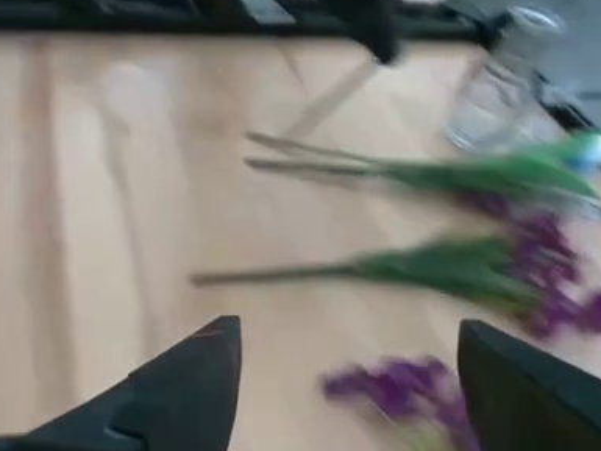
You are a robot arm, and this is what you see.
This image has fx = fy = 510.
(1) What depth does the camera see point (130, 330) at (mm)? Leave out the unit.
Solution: 309
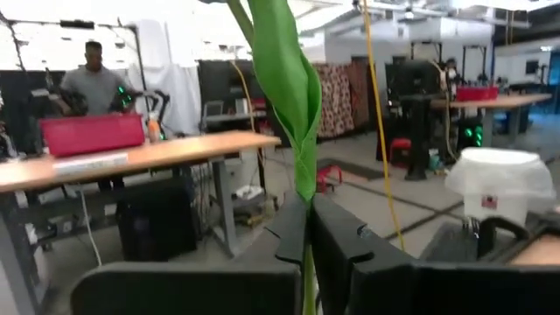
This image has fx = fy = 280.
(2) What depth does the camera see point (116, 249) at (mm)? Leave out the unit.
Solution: 2338
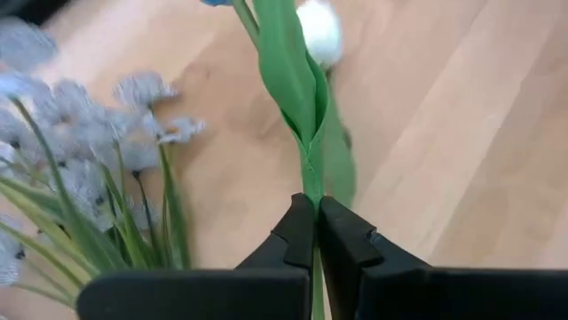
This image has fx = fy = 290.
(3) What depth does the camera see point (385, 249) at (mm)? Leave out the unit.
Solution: 66
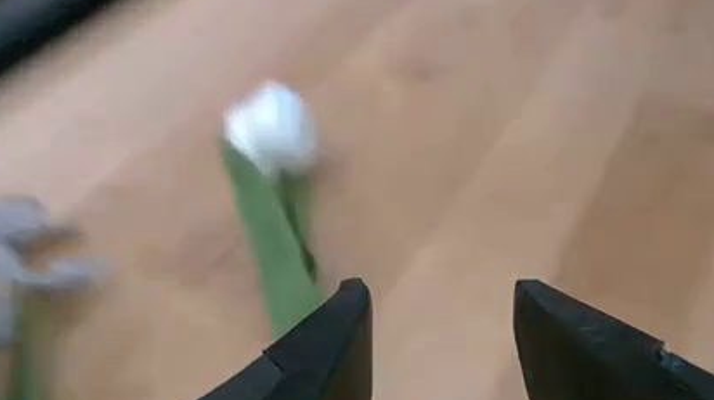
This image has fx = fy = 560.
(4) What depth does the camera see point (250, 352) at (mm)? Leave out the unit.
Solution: 196
